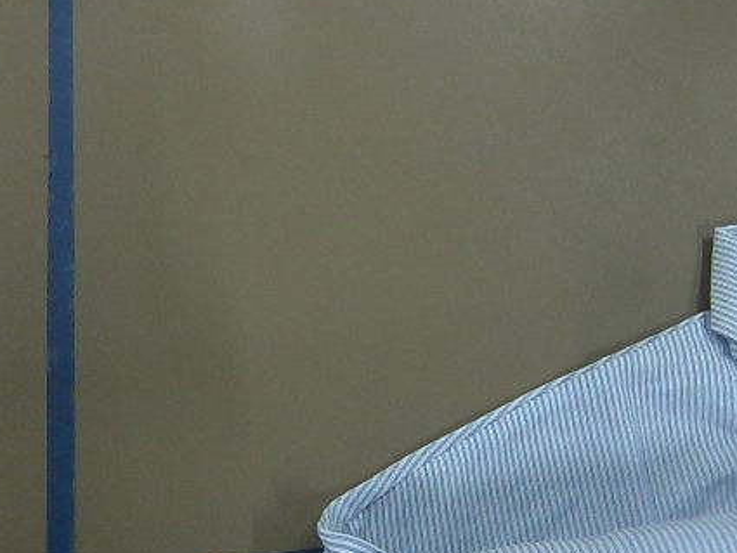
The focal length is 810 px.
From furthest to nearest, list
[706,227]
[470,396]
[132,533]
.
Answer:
[706,227] → [470,396] → [132,533]

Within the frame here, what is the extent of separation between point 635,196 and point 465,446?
12.3cm

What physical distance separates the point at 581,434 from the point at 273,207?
144 mm

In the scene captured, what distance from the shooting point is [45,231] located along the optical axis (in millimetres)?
306

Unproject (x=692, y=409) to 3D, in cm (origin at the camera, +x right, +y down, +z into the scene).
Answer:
(12.2, 5.0, 30.6)

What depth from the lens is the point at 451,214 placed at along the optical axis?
1.044 ft

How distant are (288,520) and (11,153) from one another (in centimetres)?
17.6

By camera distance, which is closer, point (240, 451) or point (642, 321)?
point (240, 451)

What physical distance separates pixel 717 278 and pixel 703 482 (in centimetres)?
7.7

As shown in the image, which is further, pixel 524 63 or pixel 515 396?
pixel 524 63

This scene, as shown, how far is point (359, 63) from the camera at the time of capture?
13.07 inches

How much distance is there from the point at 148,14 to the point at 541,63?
0.166 meters

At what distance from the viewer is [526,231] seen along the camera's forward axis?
31.9cm

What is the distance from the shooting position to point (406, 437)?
296 millimetres

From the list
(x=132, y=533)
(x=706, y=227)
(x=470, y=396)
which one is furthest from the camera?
(x=706, y=227)

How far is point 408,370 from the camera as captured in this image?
0.302m

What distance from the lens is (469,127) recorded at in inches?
12.93

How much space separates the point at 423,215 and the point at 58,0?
17.7cm

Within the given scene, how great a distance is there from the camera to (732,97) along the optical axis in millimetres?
339

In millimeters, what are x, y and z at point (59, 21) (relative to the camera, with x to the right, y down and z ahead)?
(-127, -105, 328)

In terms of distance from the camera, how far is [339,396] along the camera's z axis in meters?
0.297

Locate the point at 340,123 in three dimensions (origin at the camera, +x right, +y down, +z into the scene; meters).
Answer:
(-0.011, -0.062, 0.324)
